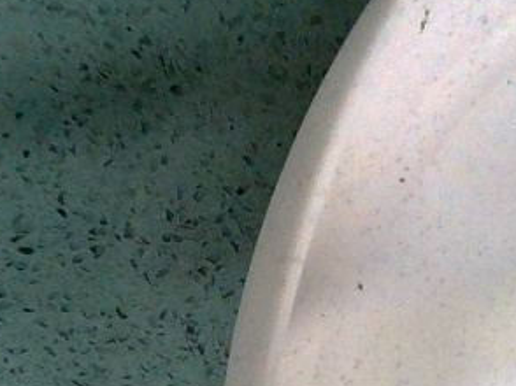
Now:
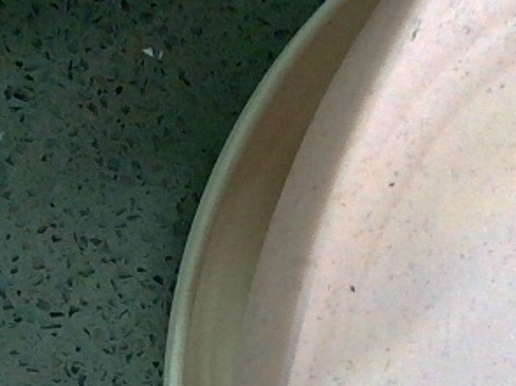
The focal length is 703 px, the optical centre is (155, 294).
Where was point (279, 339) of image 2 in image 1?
moved
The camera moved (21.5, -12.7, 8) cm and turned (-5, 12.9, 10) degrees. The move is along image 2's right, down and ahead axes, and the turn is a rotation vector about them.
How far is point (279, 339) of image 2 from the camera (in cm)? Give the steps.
Match in image 1: it moved, so can't triangulate
Estimated depth ~ 7.4 cm
